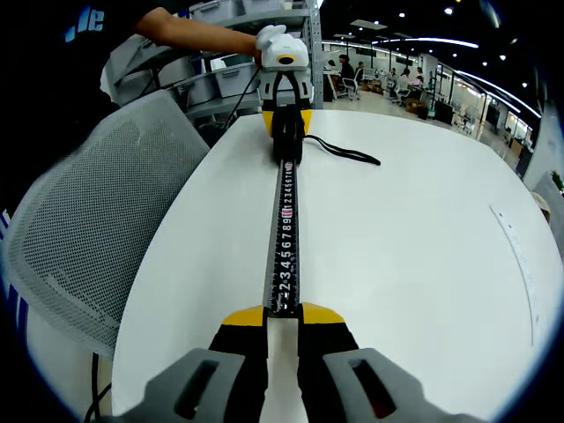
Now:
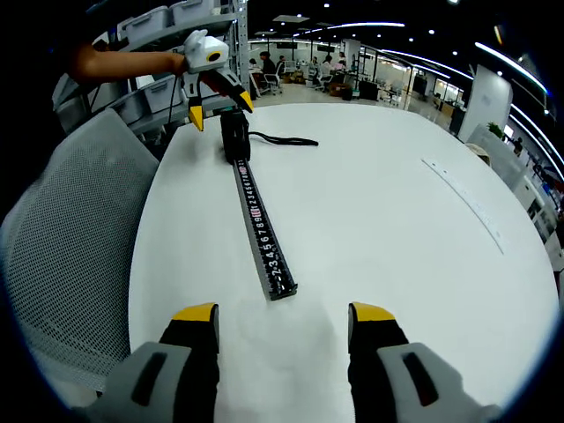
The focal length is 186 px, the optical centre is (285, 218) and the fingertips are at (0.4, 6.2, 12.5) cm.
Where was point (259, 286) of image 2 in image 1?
[261, 297]
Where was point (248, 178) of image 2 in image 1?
[291, 175]
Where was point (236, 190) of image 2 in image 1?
[274, 187]
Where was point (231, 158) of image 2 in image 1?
[278, 156]
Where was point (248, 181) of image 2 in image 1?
[291, 177]
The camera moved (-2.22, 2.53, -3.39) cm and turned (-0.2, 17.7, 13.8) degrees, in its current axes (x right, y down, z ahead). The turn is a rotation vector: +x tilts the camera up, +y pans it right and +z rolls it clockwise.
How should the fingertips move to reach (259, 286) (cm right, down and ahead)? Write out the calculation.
Same point in image 1: (261, 297)
Lens distortion: too large to triangulate
Depth by eye ≈ 16.7 cm
Right of the camera ≈ -2.5 cm
Down from the camera ≈ 6.5 cm
From the fingertips = (right, down, depth) − fingertips = (-2.5, 6.5, 16.7) − (0.4, 6.2, 12.5) = (-2.9, 0.3, 4.2) cm
Between the fingers? no
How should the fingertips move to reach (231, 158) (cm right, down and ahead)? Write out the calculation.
Same point in image 1: (278, 156)
Lens distortion: too large to triangulate
Depth by eye ≈ 29.8 cm
Right of the camera ≈ -9.3 cm
Down from the camera ≈ -10.3 cm
From the fingertips = (right, down, depth) − fingertips = (-9.3, -10.3, 29.8) − (0.4, 6.2, 12.5) = (-9.7, -16.5, 17.3) cm
Between the fingers? no
